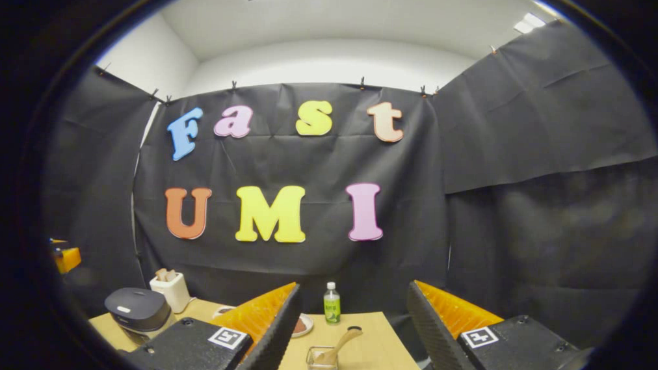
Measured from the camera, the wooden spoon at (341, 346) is 365 mm away.
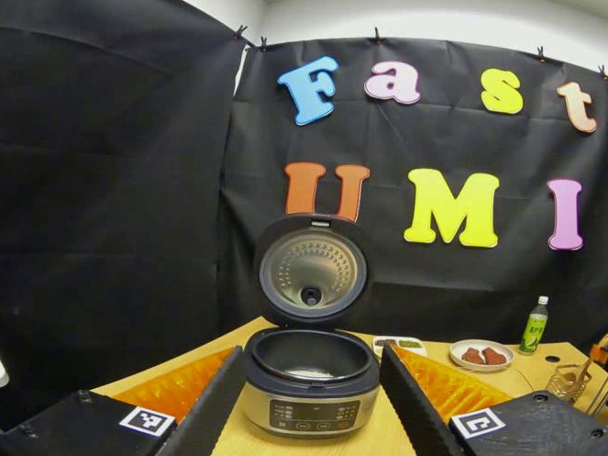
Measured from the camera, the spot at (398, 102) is 999 mm away.
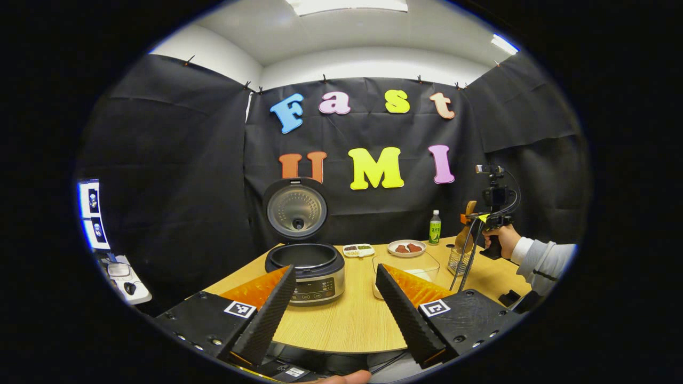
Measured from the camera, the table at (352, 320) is 294 mm away.
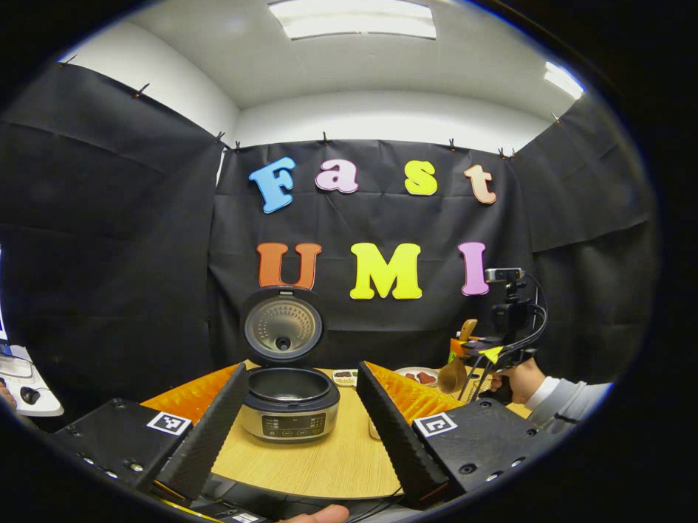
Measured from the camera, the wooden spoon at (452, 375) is 377 mm away.
